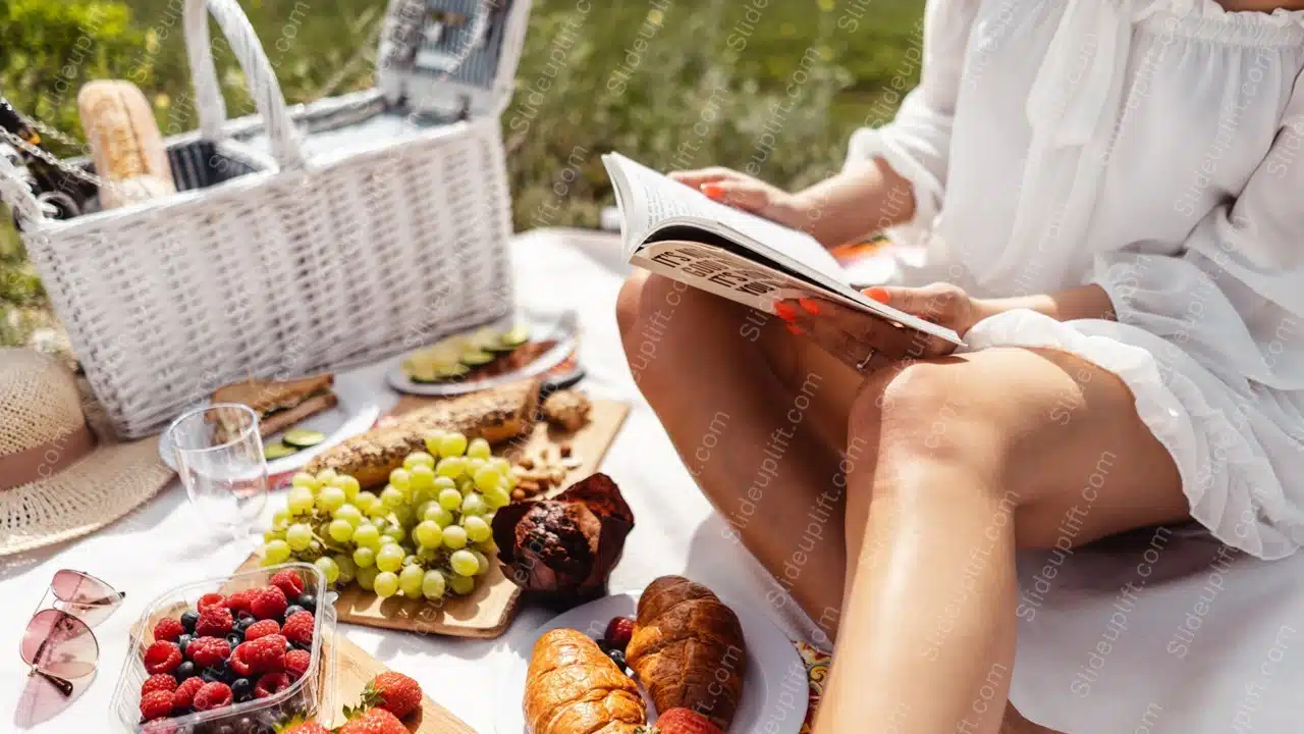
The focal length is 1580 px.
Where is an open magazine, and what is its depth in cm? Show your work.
Location: (730, 247)
Opposite edges: (615, 200), (960, 344)
Span in pixels = sqrt((960 - 615)^2 + (344 - 200)^2) = 374 px
Actual span ≈ 23.0 cm
Distance = focal length * actual span / span in pixels = 1580 * 23.0 / 374 = 97.2 cm
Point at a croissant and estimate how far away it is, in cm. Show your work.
Location: (689, 649)
Opposite edges: (656, 580), (724, 729)
Span in pixels = sqrt((724 - 656)^2 + (729 - 580)^2) = 164 px
Actual span ≈ 10.8 cm
Distance = focal length * actual span / span in pixels = 1580 * 10.8 / 164 = 104.0 cm
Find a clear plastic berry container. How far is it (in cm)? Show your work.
Location: (251, 710)
Opposite edges: (115, 691), (331, 641)
Span in pixels = sqrt((331 - 115)^2 + (691 - 641)^2) = 222 px
Actual span ≈ 14.1 cm
Distance = focal length * actual span / span in pixels = 1580 * 14.1 / 222 = 100.4 cm
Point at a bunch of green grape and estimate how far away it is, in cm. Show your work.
Location: (398, 521)
Opposite edges: (262, 551), (510, 501)
Span in pixels = sqrt((510 - 262)^2 + (551 - 501)^2) = 253 px
Actual span ≈ 18.9 cm
Distance = focal length * actual span / span in pixels = 1580 * 18.9 / 253 = 118.0 cm
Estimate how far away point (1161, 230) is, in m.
1.08
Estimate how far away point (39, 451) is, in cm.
128.5
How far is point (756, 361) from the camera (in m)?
1.17
